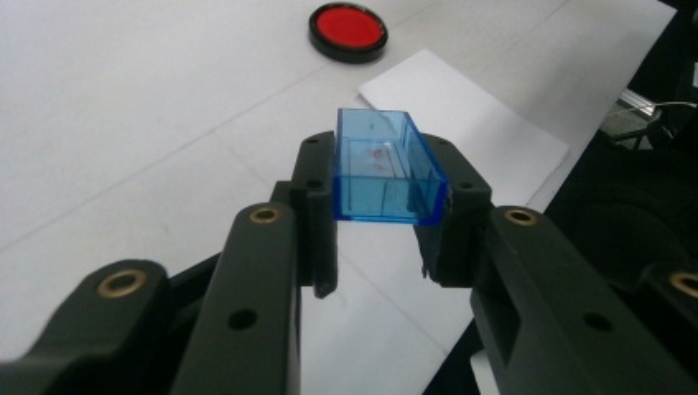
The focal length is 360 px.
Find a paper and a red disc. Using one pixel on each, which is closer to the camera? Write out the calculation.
Paper: at (514, 153), depth ≈ 27.5 cm
Red disc: at (348, 25), depth ≈ 30.7 cm
Depths: 27.5 < 30.7
Closer to the camera: paper
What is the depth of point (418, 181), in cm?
8.6
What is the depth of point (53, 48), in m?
0.25
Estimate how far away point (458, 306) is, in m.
0.20
